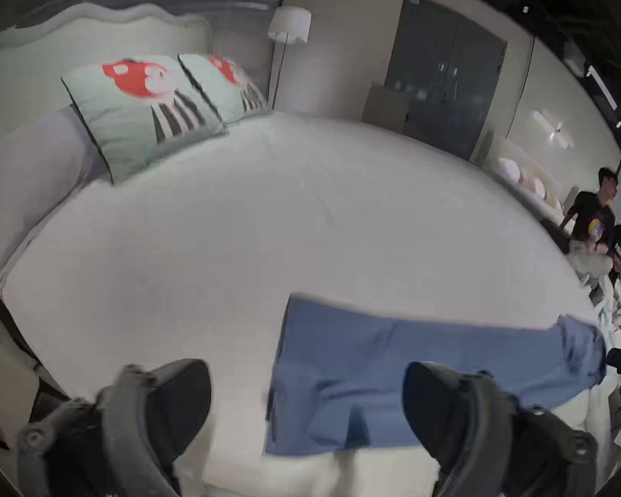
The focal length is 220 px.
In terms of distance to the camera, between the spot at pixel (250, 165) and the spot at pixel (337, 289) the larger belongs to the spot at pixel (250, 165).
In terms of distance to the camera, between the spot at pixel (249, 231) and the spot at pixel (460, 216) the larger belongs to the spot at pixel (460, 216).
In terms of distance to the camera, between the spot at pixel (313, 285) and the spot at pixel (299, 458) the larger belongs to the spot at pixel (313, 285).
From the lens, the spot at pixel (334, 105) is about 2341 millimetres away.
The segment joining the spot at pixel (313, 285) and the spot at pixel (334, 105) has a length of 2775 millimetres.
